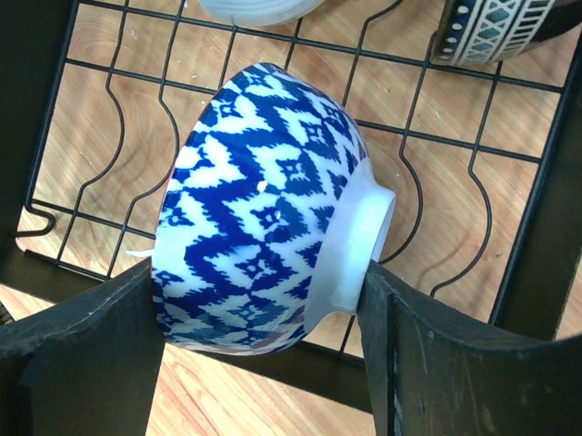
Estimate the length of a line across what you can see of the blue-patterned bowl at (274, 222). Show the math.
Actual size ≈ 9.3 cm
Opposite edges: (229, 352), (317, 90)
Size in pixels = √((317 - 229)² + (352 - 90)²) = 276 px
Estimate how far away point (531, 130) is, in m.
0.213
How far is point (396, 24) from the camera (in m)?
0.226
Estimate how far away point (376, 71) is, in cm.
22.8
